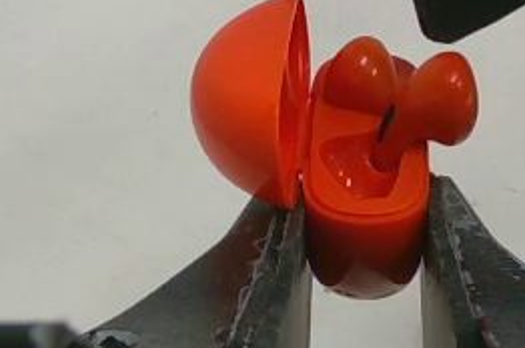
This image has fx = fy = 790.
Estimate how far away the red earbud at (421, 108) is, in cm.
13.4
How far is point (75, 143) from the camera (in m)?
0.51
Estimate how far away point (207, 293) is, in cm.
8.9
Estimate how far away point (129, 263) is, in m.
0.44
